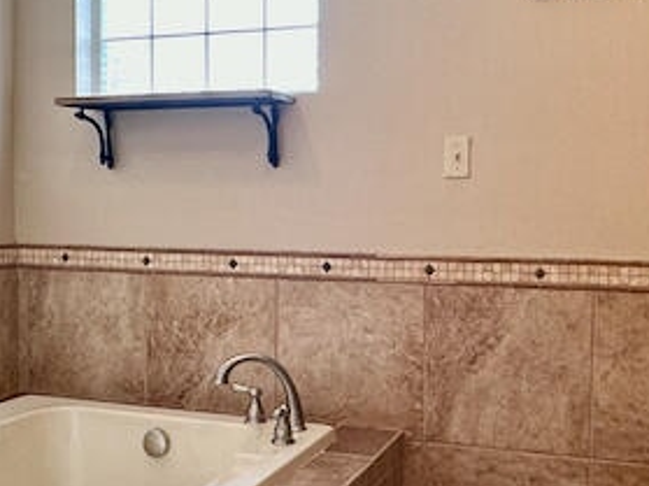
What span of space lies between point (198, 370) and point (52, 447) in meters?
0.49

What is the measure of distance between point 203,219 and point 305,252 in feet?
1.17

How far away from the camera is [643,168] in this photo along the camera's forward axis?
7.04 ft

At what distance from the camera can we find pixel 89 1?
9.01ft

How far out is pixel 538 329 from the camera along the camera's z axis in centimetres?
224

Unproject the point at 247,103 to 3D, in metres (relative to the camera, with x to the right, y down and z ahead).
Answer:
(-0.23, -0.41, 2.41)

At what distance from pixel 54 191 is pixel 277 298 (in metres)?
0.88

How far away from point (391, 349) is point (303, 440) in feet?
1.26

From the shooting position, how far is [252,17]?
2555mm

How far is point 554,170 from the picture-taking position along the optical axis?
7.27 feet

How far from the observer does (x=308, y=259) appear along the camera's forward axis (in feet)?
8.06

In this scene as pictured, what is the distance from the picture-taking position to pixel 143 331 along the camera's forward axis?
265 centimetres

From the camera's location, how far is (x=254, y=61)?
2.56m

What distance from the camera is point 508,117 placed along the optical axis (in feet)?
7.38

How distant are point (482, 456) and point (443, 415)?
0.16 meters

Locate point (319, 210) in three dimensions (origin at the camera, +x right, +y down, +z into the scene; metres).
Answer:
(-0.01, -0.10, 2.45)

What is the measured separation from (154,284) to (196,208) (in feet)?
0.95

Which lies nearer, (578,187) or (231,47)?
(578,187)

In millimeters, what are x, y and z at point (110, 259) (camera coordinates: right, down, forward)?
(-702, 53, 2691)
